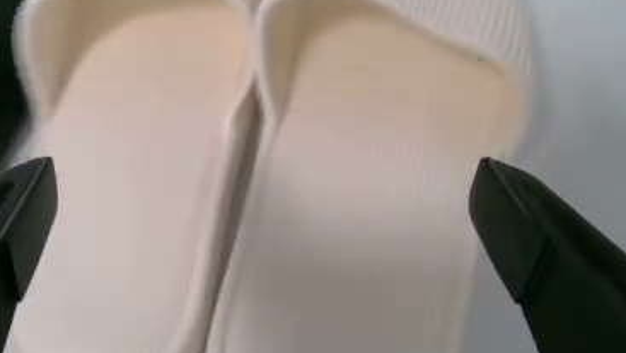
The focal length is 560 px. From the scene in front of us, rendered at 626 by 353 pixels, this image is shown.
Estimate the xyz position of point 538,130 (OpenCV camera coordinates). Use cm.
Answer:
(9.9, -2.0, 26.6)

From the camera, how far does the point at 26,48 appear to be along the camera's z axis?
21.5cm

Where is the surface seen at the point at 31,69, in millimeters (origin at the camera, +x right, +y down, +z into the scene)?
(-119, -46, 222)

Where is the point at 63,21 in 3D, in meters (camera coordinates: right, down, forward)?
(-0.106, -0.066, 0.226)

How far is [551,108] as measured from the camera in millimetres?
274

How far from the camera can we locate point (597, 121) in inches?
10.73

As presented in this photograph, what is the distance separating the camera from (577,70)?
28.6 cm

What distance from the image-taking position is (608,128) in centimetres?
27.1

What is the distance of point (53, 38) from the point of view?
0.226m

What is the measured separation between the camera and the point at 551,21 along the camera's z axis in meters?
0.300

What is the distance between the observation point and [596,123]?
272 mm

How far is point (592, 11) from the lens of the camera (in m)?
0.306
